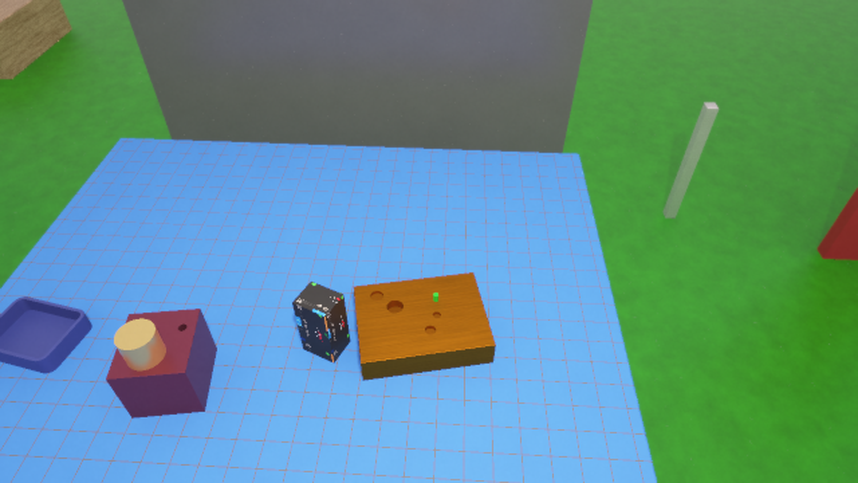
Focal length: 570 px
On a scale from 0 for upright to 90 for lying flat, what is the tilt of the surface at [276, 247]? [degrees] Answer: 90
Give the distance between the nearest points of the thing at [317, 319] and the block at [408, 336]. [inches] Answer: 0.4
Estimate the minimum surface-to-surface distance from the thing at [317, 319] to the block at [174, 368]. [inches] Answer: 3.6
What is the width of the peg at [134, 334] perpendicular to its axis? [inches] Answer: 1.3
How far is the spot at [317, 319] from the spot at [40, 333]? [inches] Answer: 12.6
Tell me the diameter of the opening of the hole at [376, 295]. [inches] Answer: 0.6
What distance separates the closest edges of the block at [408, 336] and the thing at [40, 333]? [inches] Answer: 11.4
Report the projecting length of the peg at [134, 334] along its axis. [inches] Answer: 1.2
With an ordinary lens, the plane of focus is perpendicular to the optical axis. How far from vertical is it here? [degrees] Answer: 43
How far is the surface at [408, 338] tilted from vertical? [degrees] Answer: 90
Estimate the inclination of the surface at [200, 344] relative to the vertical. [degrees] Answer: 0
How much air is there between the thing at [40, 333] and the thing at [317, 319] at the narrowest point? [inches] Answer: 9.4
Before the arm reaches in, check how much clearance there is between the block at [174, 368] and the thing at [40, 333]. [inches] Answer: 3.2
